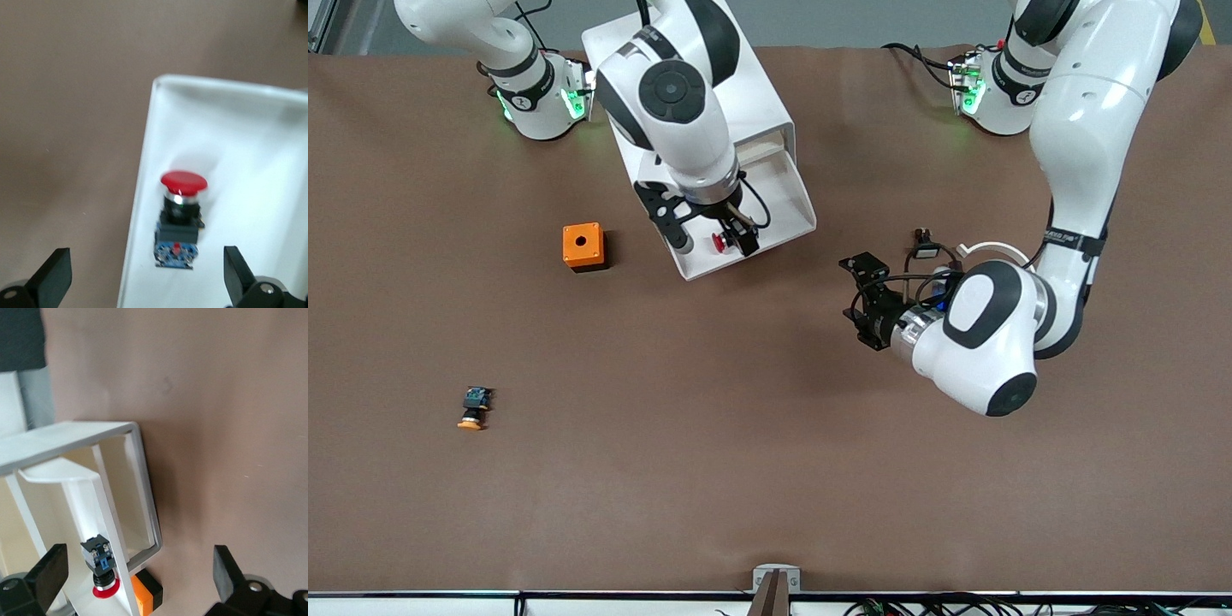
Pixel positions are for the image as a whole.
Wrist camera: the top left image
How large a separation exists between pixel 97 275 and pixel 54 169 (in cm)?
18.2

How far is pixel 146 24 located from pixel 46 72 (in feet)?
0.487

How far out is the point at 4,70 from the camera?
35.5cm

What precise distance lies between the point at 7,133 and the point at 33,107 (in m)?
0.055

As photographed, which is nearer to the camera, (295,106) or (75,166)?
(295,106)

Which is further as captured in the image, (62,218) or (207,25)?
(62,218)

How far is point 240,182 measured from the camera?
22.5 centimetres

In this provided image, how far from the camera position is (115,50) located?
0.348 m

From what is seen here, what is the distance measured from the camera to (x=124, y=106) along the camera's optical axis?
0.363 m

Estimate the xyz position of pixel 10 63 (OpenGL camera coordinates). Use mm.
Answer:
(-191, 121, -353)

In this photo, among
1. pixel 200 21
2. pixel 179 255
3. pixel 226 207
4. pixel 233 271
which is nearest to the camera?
pixel 233 271

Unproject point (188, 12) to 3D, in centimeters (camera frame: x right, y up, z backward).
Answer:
(4.5, 18.4, -33.6)

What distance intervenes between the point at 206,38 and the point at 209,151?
19.5 centimetres

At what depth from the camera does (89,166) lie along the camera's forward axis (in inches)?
15.00

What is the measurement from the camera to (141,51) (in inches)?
13.67

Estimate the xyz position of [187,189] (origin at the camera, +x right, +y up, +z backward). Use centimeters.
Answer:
(2.5, -2.7, -19.5)

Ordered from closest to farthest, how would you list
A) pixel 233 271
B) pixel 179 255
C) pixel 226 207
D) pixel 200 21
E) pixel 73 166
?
pixel 233 271 < pixel 179 255 < pixel 226 207 < pixel 200 21 < pixel 73 166

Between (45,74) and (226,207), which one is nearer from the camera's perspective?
(226,207)

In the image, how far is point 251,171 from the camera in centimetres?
22.4

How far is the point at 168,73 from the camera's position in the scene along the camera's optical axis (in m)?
0.352

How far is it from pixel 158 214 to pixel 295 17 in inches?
12.29

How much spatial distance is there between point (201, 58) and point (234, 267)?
11.47 inches

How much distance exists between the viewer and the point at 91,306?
0.426m
